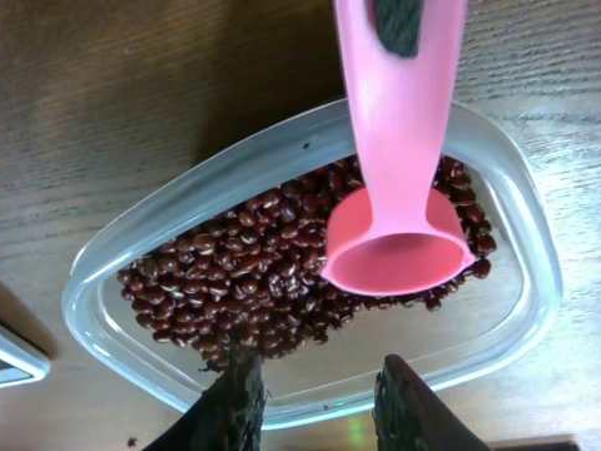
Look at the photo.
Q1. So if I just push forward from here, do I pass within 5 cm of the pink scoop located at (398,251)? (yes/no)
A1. yes

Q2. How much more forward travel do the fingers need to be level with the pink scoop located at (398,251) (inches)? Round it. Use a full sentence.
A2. Only counting the approach direction, the pink scoop located at (398,251) is forward of the fingertip plane by 2 in.

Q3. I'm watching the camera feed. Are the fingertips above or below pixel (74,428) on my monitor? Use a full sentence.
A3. In the picture, the fingertips are above pixel (74,428).

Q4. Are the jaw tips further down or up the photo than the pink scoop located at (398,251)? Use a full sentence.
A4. The jaw tips are further down in the photo.

